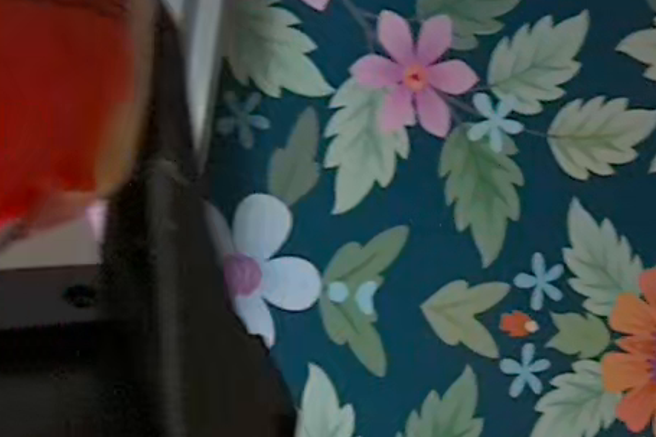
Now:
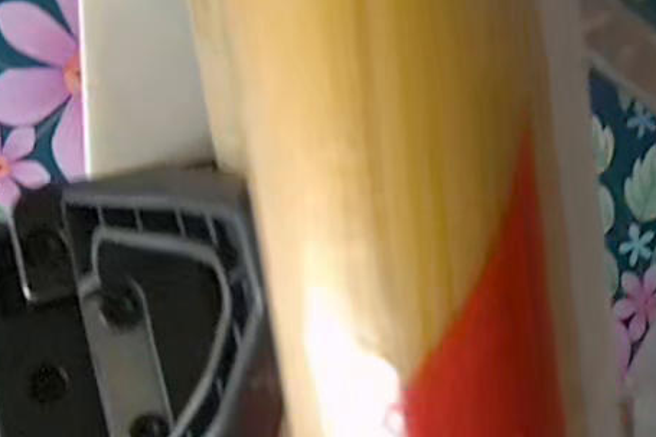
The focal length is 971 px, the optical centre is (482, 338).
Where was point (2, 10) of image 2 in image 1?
out of view
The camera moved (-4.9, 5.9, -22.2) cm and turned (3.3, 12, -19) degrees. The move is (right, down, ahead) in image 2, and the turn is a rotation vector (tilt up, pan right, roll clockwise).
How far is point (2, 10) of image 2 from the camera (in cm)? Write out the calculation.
Same point in image 1: out of view, so can't triangulate
Depth ≈ 67.0 cm
